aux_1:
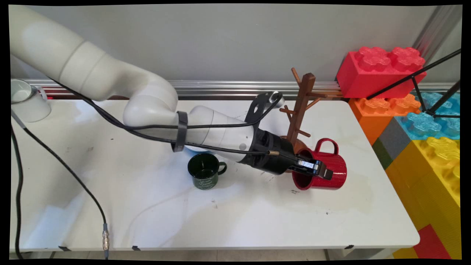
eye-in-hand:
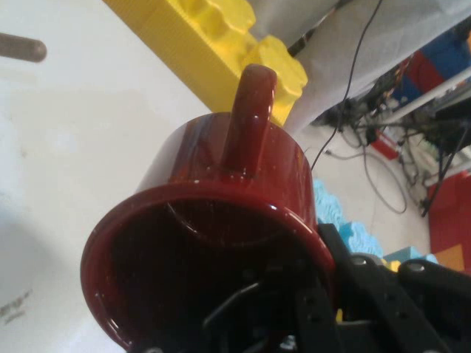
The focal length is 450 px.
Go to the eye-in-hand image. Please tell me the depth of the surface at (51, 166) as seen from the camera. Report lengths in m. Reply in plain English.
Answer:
Approximately 0.36 m.
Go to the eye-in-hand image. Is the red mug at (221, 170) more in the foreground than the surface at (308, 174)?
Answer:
Yes.
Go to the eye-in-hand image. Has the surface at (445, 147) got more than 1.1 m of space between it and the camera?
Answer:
Yes.
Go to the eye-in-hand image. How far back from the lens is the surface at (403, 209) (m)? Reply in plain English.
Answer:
Depth: 2.10 m.
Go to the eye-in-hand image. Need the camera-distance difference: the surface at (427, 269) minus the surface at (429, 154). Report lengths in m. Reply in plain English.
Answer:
Close to -2.46 m.
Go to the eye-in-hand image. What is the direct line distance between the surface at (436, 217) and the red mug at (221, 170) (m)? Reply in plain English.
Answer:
Roughly 2.30 m in a straight line.
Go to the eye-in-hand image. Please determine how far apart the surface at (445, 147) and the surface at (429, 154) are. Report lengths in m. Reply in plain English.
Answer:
Roughly 0.20 m.
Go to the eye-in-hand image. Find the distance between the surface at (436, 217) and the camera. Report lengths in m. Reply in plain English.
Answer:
The camera is 2.21 m from the surface at (436, 217).
